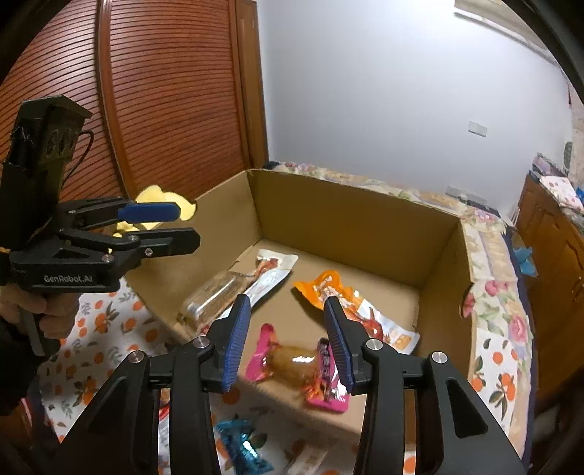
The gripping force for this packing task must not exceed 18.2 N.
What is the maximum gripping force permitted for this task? The maximum permitted gripping force is 18.2 N.
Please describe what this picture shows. A black robotic gripper is positioned beside a table with a flower-patterned covering, where an open box holds several colourful packets.
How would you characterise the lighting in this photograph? Bright and clear
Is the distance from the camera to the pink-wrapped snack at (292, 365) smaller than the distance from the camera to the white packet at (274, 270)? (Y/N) Y
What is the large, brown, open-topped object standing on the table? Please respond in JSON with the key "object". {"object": "cardboard box"}
